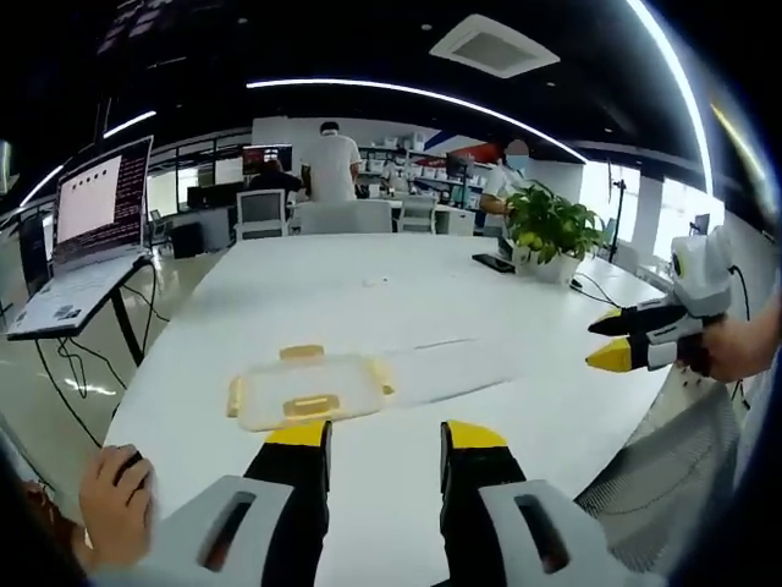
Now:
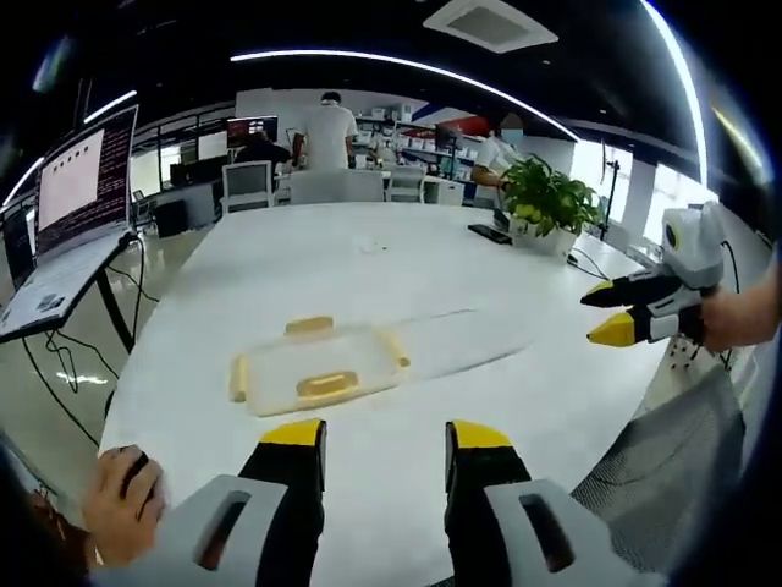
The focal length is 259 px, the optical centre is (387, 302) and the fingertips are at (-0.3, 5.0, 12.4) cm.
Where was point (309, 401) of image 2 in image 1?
[294, 421]
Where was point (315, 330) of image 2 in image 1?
[306, 357]
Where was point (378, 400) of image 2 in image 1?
[359, 423]
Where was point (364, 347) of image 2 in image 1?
[349, 375]
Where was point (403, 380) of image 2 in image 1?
[387, 406]
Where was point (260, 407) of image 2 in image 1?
[252, 423]
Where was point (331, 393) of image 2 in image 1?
[314, 414]
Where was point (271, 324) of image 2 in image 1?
[270, 348]
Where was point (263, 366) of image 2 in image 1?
[257, 387]
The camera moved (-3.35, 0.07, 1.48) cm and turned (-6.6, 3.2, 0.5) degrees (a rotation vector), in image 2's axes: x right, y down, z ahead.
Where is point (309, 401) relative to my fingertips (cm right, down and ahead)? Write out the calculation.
In image 1: (294, 421)
Lens distortion: too large to triangulate
Estimated depth ~ 23.1 cm
Right of the camera ~ -7.5 cm
Down from the camera ~ 9.6 cm
Offset = (right, down, depth) - fingertips = (-7.5, 9.6, 23.1) - (-0.3, 5.0, 12.4) = (-7.2, 4.6, 10.7) cm
If I closed now, would that point be between the fingertips? no
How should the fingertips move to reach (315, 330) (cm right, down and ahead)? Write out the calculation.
In image 1: (306, 357)
Lens distortion: too large to triangulate
Estimated depth ~ 31.5 cm
Right of the camera ~ -8.9 cm
Down from the camera ~ 3.5 cm
Offset = (right, down, depth) - fingertips = (-8.9, 3.5, 31.5) - (-0.3, 5.0, 12.4) = (-8.6, -1.5, 19.1) cm
If I closed now, would that point be between the fingertips? no
